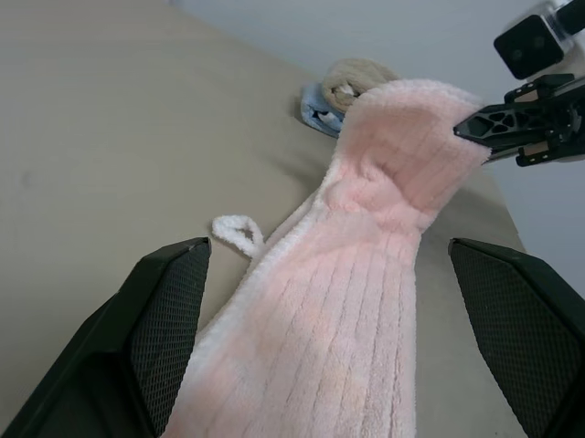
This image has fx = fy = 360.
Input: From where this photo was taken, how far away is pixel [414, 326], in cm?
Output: 22.1 cm
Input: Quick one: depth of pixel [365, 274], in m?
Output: 0.239 m
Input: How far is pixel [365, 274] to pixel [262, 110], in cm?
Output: 26.6 cm
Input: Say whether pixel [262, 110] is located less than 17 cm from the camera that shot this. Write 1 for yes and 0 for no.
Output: 0
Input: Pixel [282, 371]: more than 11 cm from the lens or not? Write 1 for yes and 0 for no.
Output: 1
